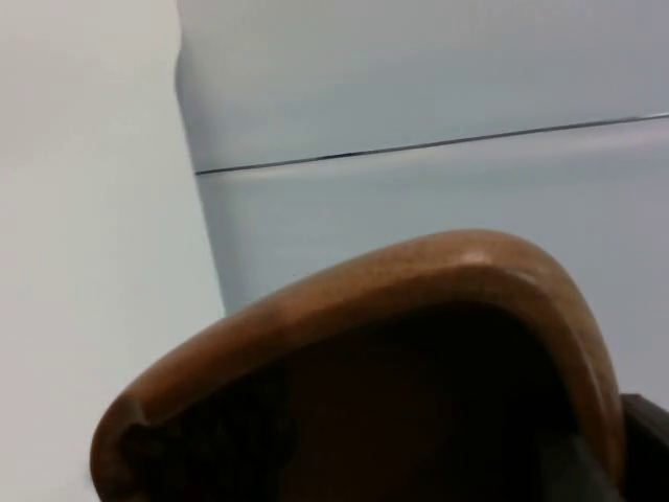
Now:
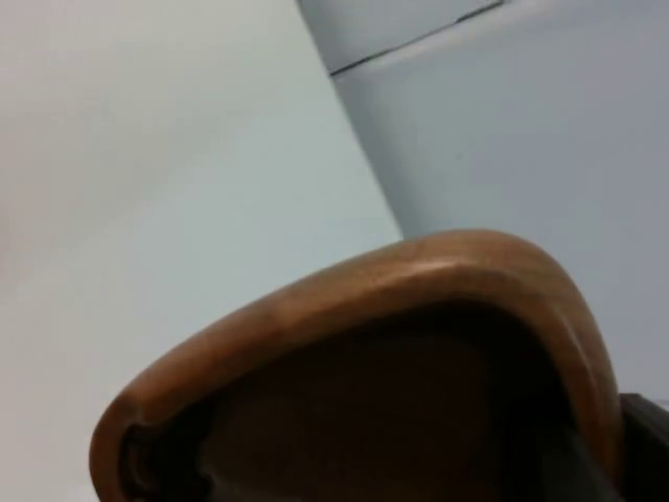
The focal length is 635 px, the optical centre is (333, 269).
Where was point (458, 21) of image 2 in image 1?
[321, 158]
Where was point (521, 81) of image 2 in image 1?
[367, 220]
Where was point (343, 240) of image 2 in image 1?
[182, 333]
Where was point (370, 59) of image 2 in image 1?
[237, 169]
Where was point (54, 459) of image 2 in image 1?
out of view
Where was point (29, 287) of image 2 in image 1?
out of view
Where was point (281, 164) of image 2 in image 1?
[136, 251]
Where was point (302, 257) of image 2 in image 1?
[140, 346]
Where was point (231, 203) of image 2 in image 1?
[79, 283]
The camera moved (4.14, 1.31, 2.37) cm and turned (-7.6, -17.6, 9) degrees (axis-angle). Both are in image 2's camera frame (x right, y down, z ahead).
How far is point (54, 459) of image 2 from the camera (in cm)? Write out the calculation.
Same point in image 1: out of view, so can't triangulate
Estimated depth ≈ 37.5 cm
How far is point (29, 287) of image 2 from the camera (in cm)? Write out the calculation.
Same point in image 1: out of view, so can't triangulate
Estimated depth ≈ 37.5 cm
